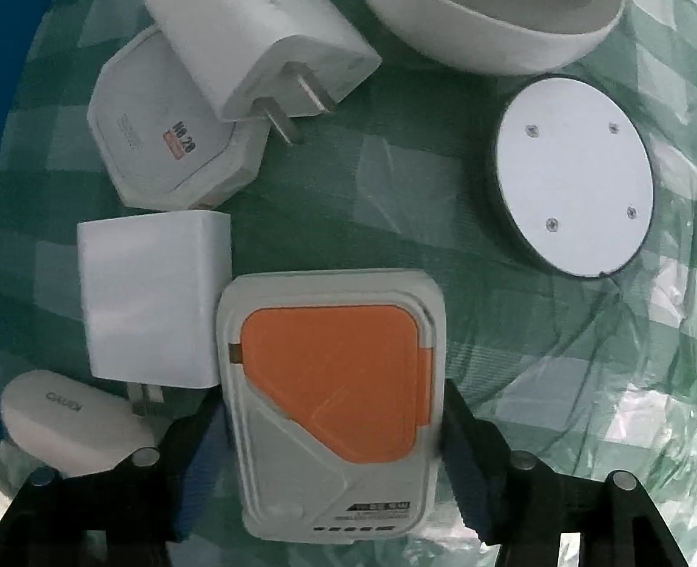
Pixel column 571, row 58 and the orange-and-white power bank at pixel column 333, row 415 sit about 11.4 cm from each other.
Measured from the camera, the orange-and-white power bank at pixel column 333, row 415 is 9.4 cm away.
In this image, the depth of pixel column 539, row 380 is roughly 11.8 cm.
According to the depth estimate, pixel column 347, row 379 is 9.3 cm from the camera.
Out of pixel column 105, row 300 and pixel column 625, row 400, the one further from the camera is pixel column 625, row 400.
